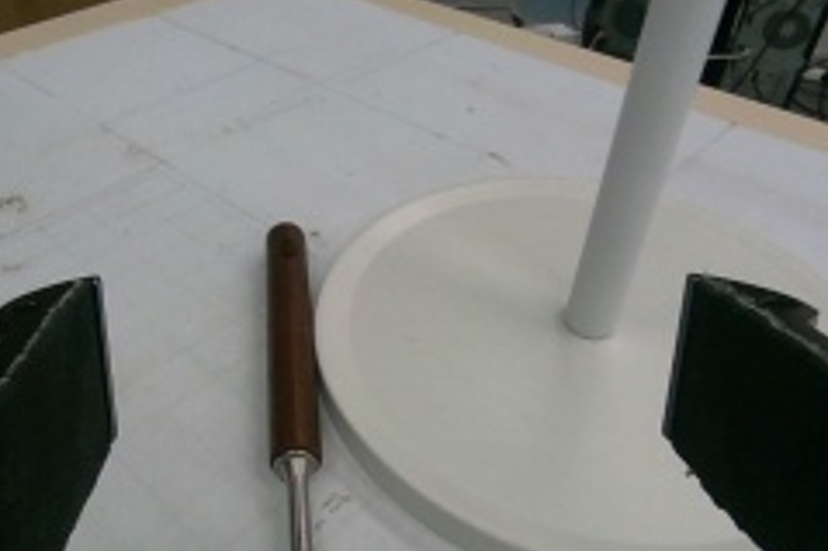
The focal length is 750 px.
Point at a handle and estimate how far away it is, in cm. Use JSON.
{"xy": [289, 299], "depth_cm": 29.4}
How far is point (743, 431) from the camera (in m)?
0.09
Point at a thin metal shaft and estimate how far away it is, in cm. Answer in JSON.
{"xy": [292, 466], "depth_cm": 23.7}
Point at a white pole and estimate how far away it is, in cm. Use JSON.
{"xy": [611, 265], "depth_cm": 25.7}
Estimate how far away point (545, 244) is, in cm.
32.2
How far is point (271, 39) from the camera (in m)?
0.54
